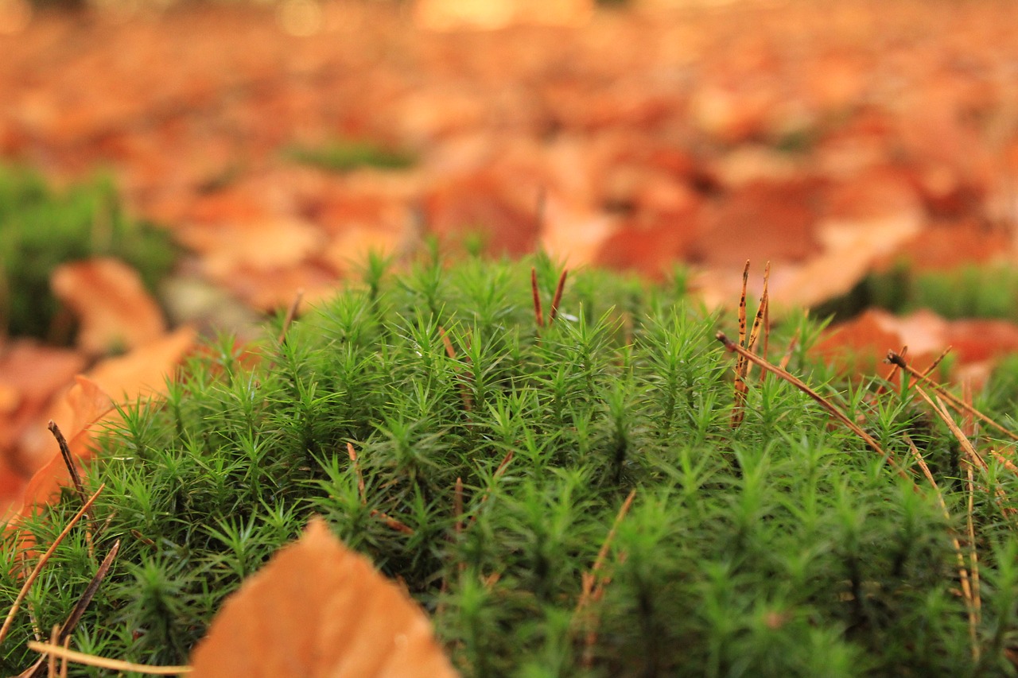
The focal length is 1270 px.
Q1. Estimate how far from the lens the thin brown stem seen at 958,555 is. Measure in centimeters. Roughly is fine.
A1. about 27 cm

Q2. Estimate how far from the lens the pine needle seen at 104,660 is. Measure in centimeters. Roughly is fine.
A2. about 26 cm

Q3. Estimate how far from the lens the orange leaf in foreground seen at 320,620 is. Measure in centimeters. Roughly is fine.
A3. about 25 cm

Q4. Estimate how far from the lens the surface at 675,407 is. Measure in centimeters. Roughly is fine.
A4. about 29 cm

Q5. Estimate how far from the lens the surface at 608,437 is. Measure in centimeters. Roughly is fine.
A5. about 28 cm

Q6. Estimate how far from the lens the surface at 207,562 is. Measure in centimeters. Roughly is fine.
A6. about 28 cm

